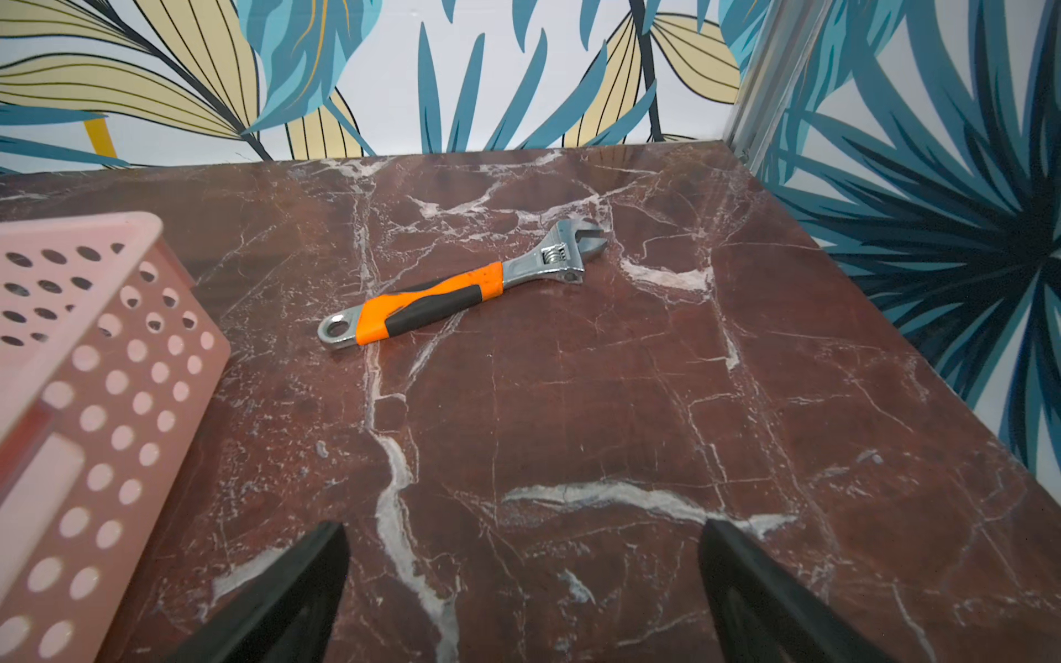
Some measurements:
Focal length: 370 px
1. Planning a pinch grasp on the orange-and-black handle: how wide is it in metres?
0.025 metres
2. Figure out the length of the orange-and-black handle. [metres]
0.115 metres
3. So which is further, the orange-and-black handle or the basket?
the orange-and-black handle
